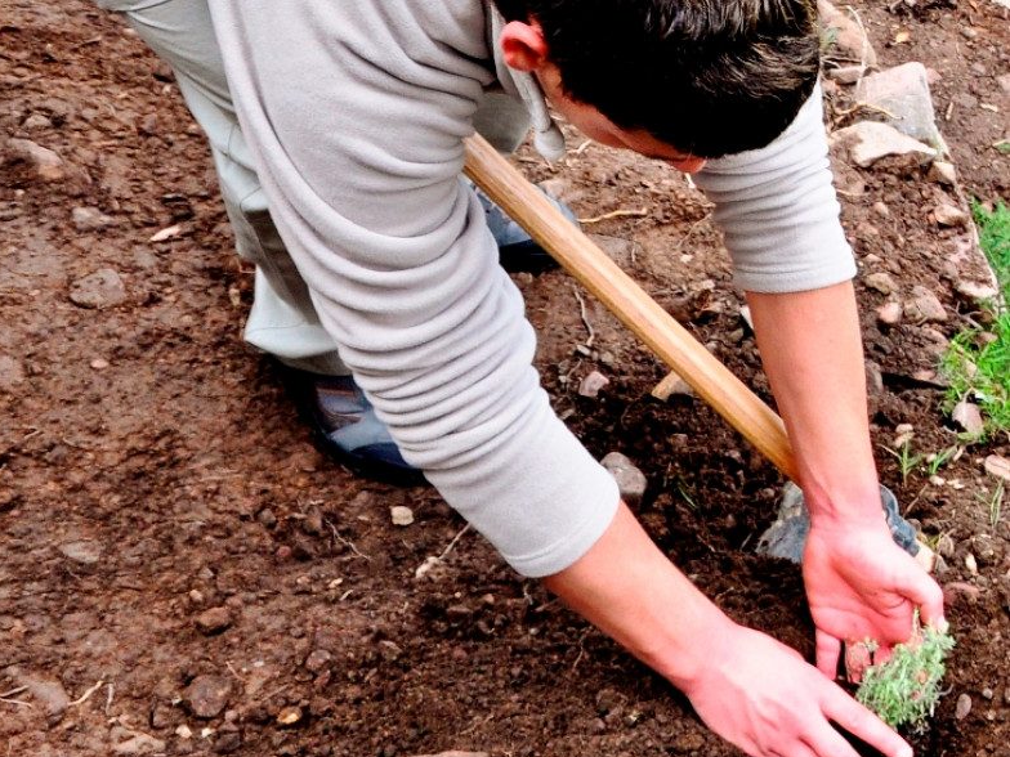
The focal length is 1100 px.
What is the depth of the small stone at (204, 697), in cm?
181.9
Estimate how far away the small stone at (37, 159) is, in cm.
256.8
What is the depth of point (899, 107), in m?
3.04
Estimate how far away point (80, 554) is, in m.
2.02
